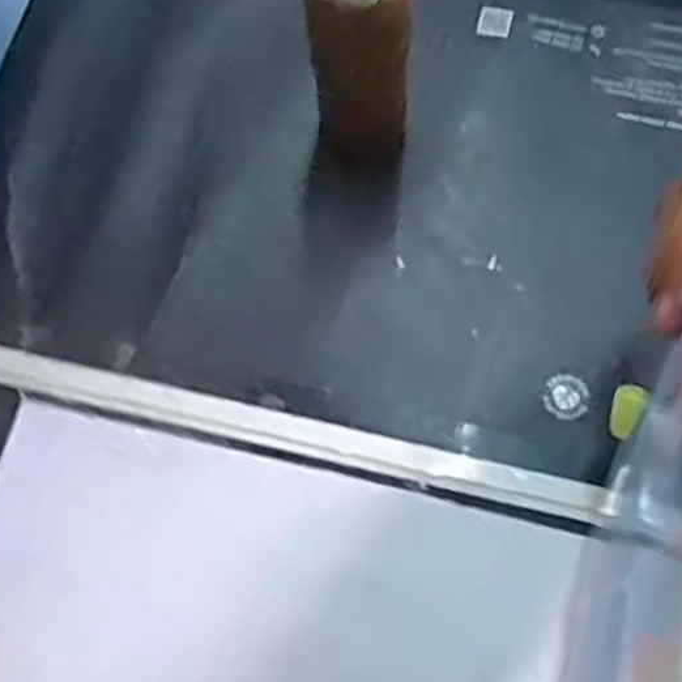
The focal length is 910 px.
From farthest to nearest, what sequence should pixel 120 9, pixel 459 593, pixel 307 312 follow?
1. pixel 120 9
2. pixel 307 312
3. pixel 459 593

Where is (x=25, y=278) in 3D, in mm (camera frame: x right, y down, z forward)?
(-145, -29, 429)

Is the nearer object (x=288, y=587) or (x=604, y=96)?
(x=288, y=587)

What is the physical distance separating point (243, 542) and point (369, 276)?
0.132 m

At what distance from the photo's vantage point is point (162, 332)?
420 millimetres

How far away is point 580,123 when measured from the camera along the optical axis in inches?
17.38

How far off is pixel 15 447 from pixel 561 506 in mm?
238

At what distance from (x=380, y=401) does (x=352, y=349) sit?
0.093 ft

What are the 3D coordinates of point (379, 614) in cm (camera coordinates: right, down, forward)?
(1.6, 11.3, 37.8)

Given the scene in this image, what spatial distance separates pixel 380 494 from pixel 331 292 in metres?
0.097

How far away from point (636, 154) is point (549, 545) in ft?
0.629

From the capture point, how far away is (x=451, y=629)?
0.371 metres

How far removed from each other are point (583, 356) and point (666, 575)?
9.8cm

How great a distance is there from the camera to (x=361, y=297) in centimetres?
42.1

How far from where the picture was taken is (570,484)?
382 millimetres

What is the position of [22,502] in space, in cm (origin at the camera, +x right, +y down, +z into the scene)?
(-13.7, 7.0, 40.5)

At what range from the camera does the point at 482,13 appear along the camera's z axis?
462 millimetres

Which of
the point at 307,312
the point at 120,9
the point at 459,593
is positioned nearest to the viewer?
the point at 459,593

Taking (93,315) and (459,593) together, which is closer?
(459,593)

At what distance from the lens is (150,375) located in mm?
411

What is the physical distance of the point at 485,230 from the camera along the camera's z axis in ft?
1.395

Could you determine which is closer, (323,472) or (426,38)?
(323,472)

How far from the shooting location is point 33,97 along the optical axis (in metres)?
0.462
